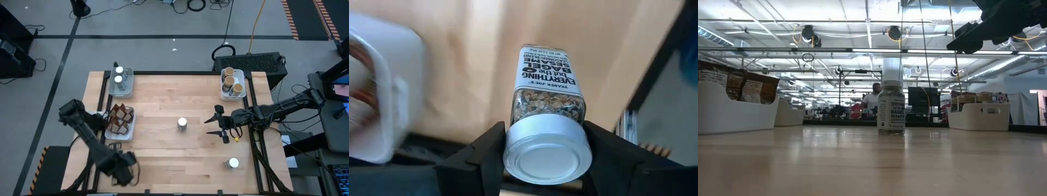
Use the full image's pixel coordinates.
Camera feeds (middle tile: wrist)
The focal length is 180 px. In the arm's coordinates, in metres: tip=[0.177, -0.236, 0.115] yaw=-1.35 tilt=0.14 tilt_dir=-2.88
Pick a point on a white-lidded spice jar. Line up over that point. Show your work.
White-lidded spice jar: pixel (546, 93)
Spot straight below the gripper: (541, 130)
Error right in the image ≈ 0.002 m
Error up in the image ≈ 0.027 m
Image right, in the arm's axes = (cos(yaw), sin(yaw)) = (cos(-1.35), sin(-1.35)) = (0.219, -0.976)
Image up, in the arm's axes = (-sin(yaw), cos(yaw)) = (0.976, 0.219)
Move = error right × image right + error up × image up = 0.002 × (0.219, -0.976) + 0.027 × (0.976, 0.219) = (0.027, 0.004) m
Goal = tip + move = (0.177, -0.236) + (0.027, 0.004) = (0.204, -0.232) m
Length of the move = √(0.027² + 0.004²) = 0.027 m
Already lined up (within 0.02 m)? 0.027 ≥ 0.02, so no
